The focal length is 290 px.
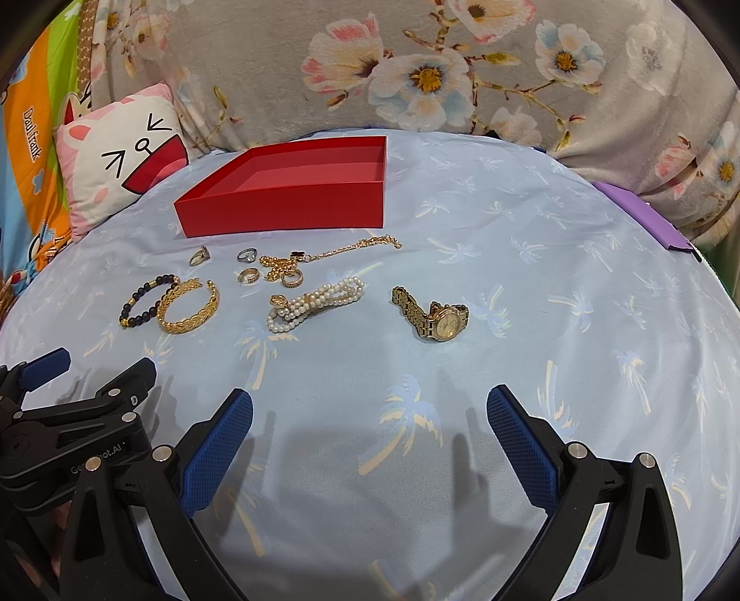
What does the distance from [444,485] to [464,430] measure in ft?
0.10

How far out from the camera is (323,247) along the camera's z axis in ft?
0.85

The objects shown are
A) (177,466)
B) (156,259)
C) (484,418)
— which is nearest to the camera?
(177,466)

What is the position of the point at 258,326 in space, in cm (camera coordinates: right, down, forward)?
(-7.6, 1.8, 18.7)

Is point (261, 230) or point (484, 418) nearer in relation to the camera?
point (484, 418)

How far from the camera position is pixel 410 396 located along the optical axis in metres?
0.15

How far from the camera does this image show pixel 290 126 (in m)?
0.58

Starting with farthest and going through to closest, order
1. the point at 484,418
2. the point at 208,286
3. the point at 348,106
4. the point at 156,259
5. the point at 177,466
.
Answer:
the point at 348,106, the point at 156,259, the point at 208,286, the point at 484,418, the point at 177,466

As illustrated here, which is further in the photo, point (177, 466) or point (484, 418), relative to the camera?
point (484, 418)

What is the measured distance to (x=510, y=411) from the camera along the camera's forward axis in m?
0.09

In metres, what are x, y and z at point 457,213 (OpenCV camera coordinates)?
(0.100, -0.100, 0.310)

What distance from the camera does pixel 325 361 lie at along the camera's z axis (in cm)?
16.6

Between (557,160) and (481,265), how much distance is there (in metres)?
0.51

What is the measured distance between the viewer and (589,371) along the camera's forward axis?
0.482 feet

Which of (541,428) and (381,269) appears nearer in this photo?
(541,428)

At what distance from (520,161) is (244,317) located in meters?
0.51

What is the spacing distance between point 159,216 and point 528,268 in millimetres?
520

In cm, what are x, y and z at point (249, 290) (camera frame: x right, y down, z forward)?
(-9.6, -0.9, 21.7)

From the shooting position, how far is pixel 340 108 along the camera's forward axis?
0.54 m

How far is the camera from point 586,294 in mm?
202

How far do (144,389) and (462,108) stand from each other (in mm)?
684

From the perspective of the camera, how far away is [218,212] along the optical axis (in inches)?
10.69

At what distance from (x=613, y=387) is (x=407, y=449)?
0.479 ft
